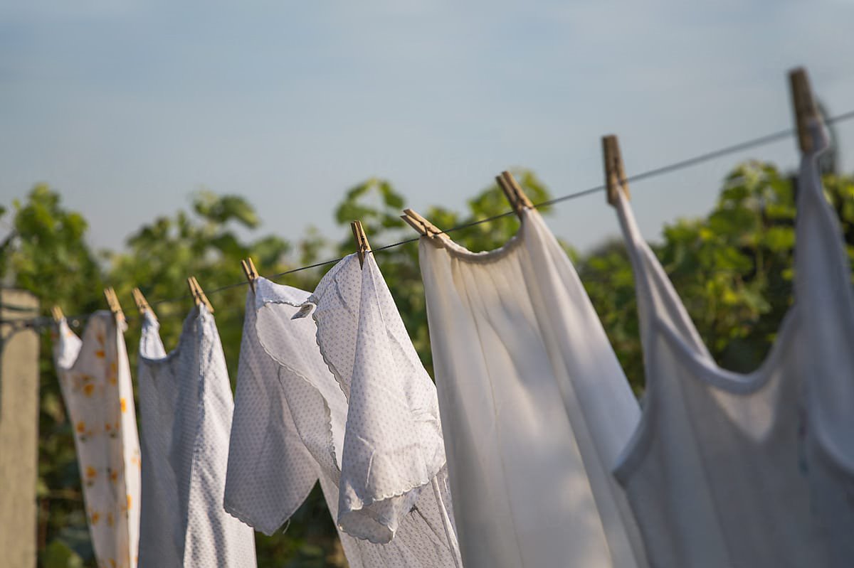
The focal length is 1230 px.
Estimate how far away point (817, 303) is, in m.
1.565
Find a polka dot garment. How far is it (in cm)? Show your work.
Pixel: (333, 419)
Edges: (264, 279), (400, 566)
Size in pixels = √((400 - 264)² + (566 - 279)²) = 318 px
True size ≈ 58.7 cm
Distance = focal length · true size / size in pixels = 1230 · 58.7 / 318 = 227.0 cm
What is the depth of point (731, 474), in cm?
166.5
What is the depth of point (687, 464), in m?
1.700
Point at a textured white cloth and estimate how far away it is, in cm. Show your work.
Pixel: (186, 451)
Edges: (193, 308), (193, 564)
Size in pixels = 564 - 308 = 256 px
True size ≈ 52.5 cm
Distance = focal length · true size / size in pixels = 1230 · 52.5 / 256 = 252.2 cm
